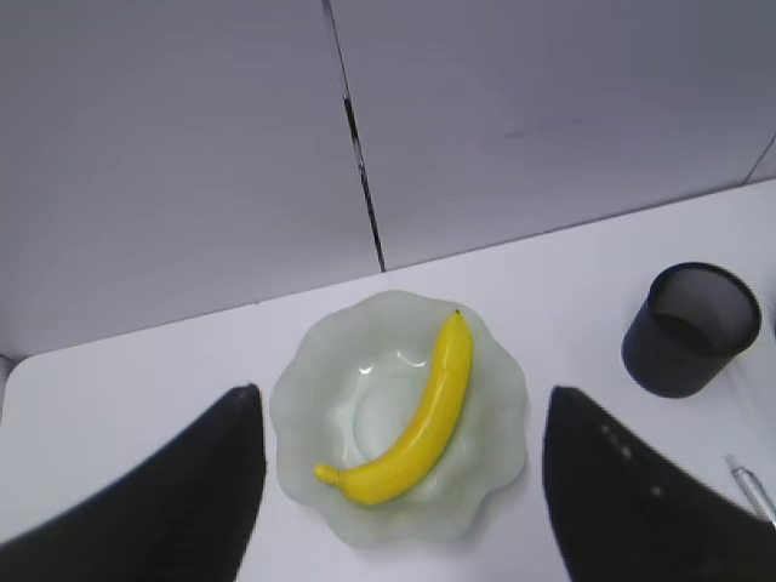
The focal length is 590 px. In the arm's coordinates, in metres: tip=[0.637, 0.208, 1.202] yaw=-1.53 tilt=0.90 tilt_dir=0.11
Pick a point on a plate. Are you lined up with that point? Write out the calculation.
Plate: at (491, 455)
Spot straight below the gripper: (433, 573)
Gap right in the picture ~ 0.051 m
Gap up in the picture ~ 0.086 m
Picture right, in the arm's axes = (cos(yaw), sin(yaw)) = (cos(-1.53), sin(-1.53)) = (0.041, -0.999)
Picture up, in the arm's axes = (-sin(yaw), cos(yaw)) = (0.999, 0.041)
Move = gap right * picture right + gap up * picture up = 0.051 * (0.041, -0.999) + 0.086 * (0.999, 0.041) = (0.088, -0.047) m
New position = tip + move = (0.637, 0.208) + (0.088, -0.047) = (0.725, 0.161) m
Distance to move = sqrt(0.088**2 + (-0.047)**2) = 0.100 m
Lined up (within 0.02 m)? 0.100 >= 0.02, so no
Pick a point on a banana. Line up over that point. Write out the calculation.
Banana: at (418, 424)
Spot straight below the gripper: (433, 573)
Gap right in the picture ~ -0.009 m
Gap up in the picture ~ 0.111 m
Picture right, in the arm's axes = (cos(yaw), sin(yaw)) = (cos(-1.53), sin(-1.53)) = (0.041, -0.999)
Picture up, in the arm's axes = (-sin(yaw), cos(yaw)) = (0.999, 0.041)
Move = gap right * picture right + gap up * picture up = -0.009 * (0.041, -0.999) + 0.111 * (0.999, 0.041) = (0.111, 0.014) m
New position = tip + move = (0.637, 0.208) + (0.111, 0.014) = (0.748, 0.222) m
Distance to move = sqrt(0.111**2 + 0.014**2) = 0.112 m
Lined up before moving (within 0.02 m)? 0.112 >= 0.02, so no
